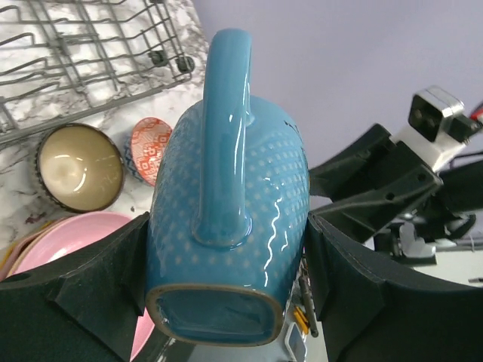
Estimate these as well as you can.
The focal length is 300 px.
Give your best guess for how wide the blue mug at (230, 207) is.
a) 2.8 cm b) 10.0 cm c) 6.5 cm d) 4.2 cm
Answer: c
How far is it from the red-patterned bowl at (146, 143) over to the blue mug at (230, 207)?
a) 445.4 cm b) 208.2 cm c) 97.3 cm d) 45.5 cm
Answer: d
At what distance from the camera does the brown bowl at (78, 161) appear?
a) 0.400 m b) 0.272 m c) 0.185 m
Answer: a
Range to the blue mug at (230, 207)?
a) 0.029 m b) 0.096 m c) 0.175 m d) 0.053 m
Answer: b
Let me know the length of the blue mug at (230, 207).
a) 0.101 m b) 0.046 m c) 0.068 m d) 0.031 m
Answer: a
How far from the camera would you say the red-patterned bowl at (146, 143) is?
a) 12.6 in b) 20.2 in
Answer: b
